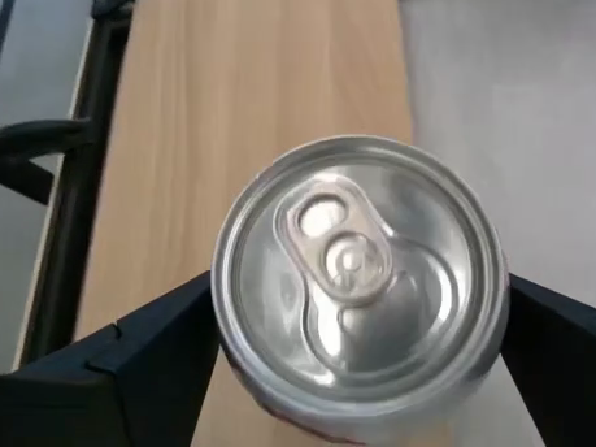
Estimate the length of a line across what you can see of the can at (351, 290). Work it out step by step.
Physical size: about 6.0 cm
Edges: (218, 324), (502, 253)
Size in the image = sqrt((502 - 218)^2 + (324 - 253)^2) = 293 px
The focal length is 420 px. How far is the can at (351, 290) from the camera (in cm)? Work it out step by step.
Distance from the camera = focal length * physical size / size in the image = 420 * 6.0 / 293 = 8.6 cm
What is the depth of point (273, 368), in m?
0.083
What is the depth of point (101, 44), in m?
0.355
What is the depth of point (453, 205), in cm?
9.0
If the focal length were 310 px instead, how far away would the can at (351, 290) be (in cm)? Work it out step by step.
Distance from the camera = focal length * physical size / size in the image = 310 * 6.0 / 293 = 6.3 cm
